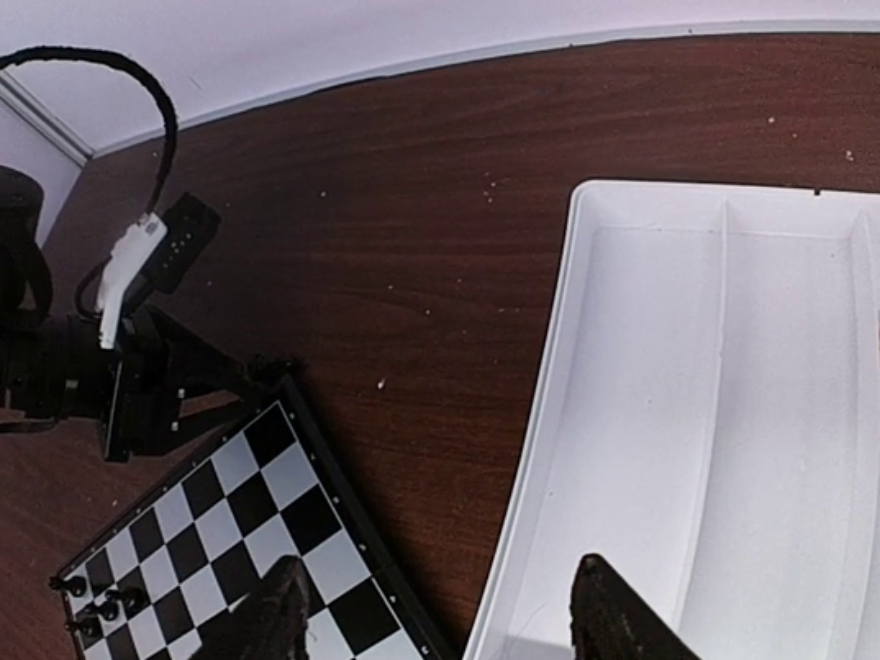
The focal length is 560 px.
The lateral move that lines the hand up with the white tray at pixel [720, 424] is 0.140 m right.
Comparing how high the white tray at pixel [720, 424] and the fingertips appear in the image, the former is higher.
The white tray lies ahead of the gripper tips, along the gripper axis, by 0.134 m.
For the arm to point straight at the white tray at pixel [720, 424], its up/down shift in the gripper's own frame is 0.073 m down.
